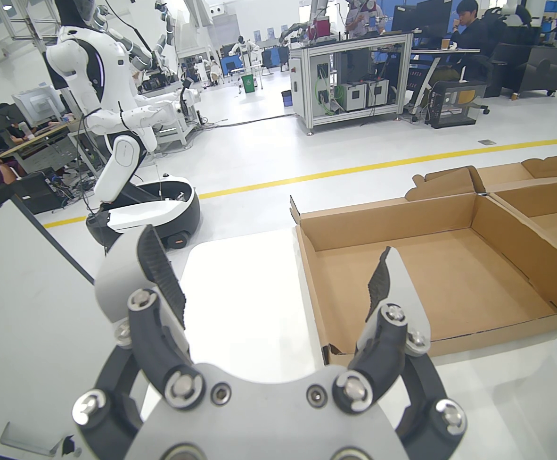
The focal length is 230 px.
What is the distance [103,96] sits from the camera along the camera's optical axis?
1.048 meters

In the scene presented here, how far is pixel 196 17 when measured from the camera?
5.346 metres

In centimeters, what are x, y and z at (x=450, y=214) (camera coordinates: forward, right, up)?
(40.0, 30.2, 2.8)

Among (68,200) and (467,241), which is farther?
(68,200)

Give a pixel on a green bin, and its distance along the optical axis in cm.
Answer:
(248, 84), 617.3 cm

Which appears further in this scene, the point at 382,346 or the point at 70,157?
the point at 70,157

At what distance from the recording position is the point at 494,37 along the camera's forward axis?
7.535 feet

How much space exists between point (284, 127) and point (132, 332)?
11.941 feet

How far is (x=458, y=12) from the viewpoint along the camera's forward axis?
2374 mm

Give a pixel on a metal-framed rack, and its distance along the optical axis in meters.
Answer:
[350,79], 2.940 meters

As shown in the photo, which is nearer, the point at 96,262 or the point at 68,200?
the point at 96,262

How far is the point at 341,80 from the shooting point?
2.929 meters

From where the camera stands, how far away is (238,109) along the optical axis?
4.683 meters

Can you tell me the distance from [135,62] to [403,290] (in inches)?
156.72

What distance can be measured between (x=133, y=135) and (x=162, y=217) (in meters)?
0.492

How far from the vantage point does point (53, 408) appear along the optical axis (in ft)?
1.141

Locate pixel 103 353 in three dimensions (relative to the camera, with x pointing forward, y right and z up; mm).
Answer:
(480, -410, -288)

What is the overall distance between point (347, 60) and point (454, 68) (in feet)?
4.153

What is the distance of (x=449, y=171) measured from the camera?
1.532 ft
